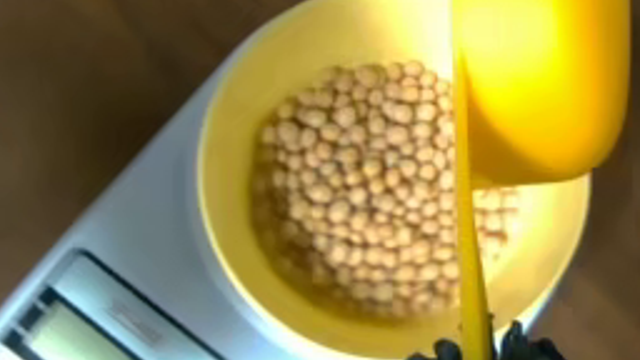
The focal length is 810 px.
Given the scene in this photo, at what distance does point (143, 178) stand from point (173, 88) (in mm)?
49

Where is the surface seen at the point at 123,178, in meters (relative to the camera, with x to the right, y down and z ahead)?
(-0.069, -0.001, 0.310)

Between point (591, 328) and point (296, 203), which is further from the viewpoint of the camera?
point (591, 328)

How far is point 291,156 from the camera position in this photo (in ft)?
0.932

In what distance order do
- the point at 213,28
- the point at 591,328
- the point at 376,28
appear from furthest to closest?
the point at 213,28 > the point at 591,328 > the point at 376,28

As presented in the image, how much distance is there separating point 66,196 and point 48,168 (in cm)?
1.3

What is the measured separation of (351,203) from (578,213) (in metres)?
0.079

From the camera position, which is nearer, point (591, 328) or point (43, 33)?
point (591, 328)

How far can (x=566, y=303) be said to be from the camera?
319mm

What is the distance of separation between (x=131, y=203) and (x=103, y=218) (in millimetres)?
11

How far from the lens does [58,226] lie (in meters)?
0.330

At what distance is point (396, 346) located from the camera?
250mm

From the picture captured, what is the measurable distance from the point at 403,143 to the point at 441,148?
13 millimetres

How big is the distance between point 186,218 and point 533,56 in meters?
0.211

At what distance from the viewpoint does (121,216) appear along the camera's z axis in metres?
0.307

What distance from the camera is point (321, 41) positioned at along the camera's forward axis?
0.888ft

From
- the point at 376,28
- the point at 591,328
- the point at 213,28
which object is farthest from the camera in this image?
the point at 213,28

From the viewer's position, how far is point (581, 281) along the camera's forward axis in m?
0.321

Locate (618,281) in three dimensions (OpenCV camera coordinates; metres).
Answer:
(0.122, 0.042, 0.320)

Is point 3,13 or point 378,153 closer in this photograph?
point 378,153

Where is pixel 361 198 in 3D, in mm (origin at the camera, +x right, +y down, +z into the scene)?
(15, 6, 282)

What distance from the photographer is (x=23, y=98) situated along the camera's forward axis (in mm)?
341

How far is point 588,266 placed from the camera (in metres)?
0.322
